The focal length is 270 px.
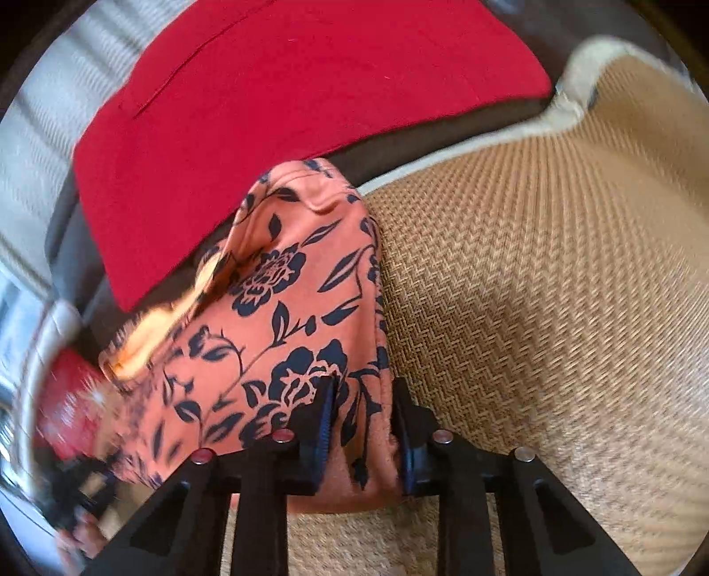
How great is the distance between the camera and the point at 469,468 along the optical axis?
63mm

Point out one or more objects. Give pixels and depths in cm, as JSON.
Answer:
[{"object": "red folded cloth", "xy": [266, 89], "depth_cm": 27.4}]

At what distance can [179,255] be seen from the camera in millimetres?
385

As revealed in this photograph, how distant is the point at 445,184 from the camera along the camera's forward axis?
239mm

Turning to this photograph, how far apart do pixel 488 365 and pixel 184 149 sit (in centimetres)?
48.1

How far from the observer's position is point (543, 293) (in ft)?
0.450

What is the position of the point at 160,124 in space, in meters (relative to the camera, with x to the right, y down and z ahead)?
(-0.342, -0.321, 0.292)

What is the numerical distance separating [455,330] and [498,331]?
2.6 cm

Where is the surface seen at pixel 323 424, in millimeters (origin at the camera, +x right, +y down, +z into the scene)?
(-12, 39, 87)

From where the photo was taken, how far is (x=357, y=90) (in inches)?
10.68

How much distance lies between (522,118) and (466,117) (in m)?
0.092

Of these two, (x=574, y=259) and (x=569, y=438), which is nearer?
(x=569, y=438)

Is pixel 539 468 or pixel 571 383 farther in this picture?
pixel 571 383

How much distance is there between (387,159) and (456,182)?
4.61 inches

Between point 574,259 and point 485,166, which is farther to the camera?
point 485,166

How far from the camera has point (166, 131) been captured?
0.298m

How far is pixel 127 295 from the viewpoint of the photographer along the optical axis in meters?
0.410

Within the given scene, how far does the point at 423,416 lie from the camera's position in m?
0.091
